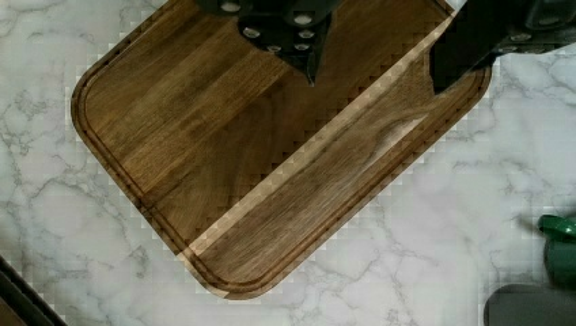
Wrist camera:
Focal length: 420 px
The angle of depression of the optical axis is 82°.
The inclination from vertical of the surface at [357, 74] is 89°.
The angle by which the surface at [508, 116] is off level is 0°.
